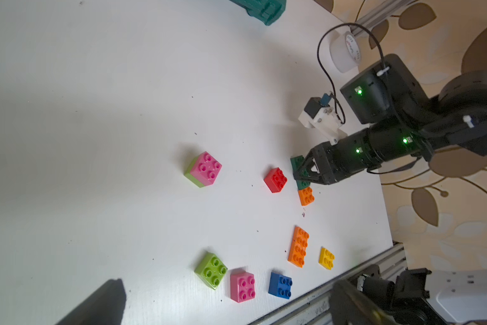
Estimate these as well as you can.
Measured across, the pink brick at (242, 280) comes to thirty-six millimetres.
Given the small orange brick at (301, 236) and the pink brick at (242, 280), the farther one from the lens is the small orange brick.
